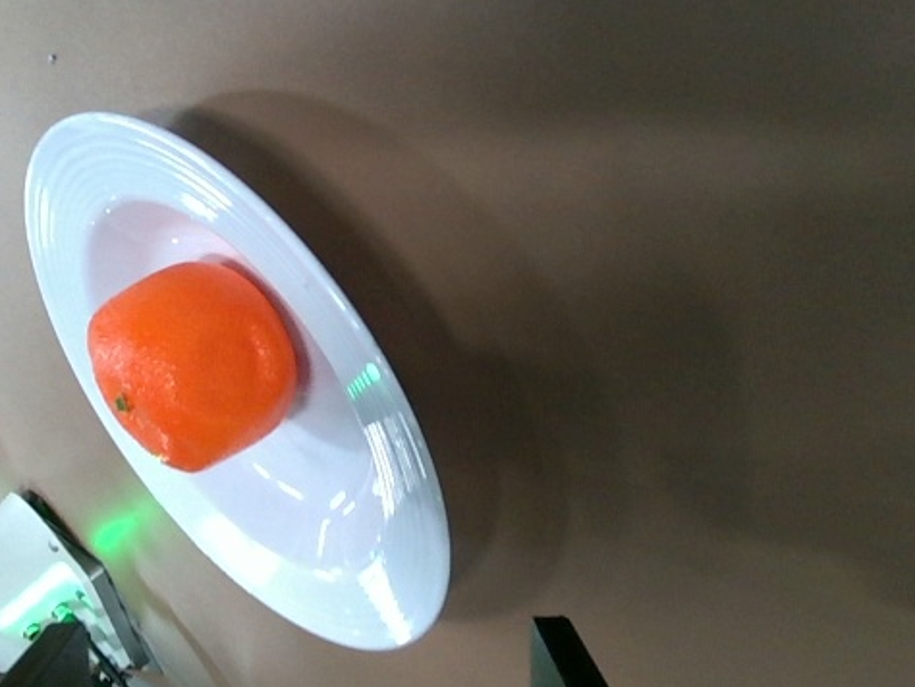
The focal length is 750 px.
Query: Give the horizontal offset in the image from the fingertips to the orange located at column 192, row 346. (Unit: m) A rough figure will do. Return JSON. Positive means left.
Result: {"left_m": 0.04}
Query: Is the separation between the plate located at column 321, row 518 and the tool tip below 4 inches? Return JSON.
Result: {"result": false}
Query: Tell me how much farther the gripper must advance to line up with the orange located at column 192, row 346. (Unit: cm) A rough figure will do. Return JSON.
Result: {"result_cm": 8}
